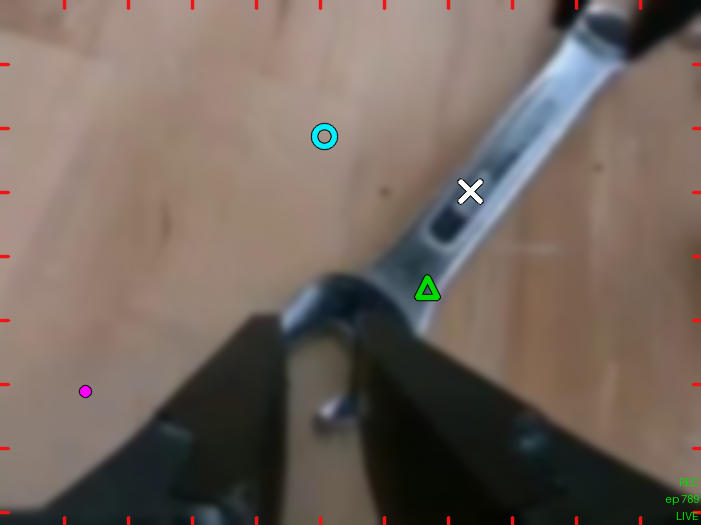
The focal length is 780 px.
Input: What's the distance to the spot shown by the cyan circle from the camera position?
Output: The spot shown by the cyan circle is at a depth of 6.0 inches.
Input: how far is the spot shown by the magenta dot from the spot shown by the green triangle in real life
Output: From the spot shown by the green triangle to the spot shown by the magenta dot it is 2.3 inches.
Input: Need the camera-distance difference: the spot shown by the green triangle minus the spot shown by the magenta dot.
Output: Along the optical axis, the spot shown by the green triangle is offset behind the spot shown by the magenta dot by 0.8 inches.
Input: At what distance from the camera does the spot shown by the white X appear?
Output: The scene depth at the spot shown by the white X is 5.9 inches.
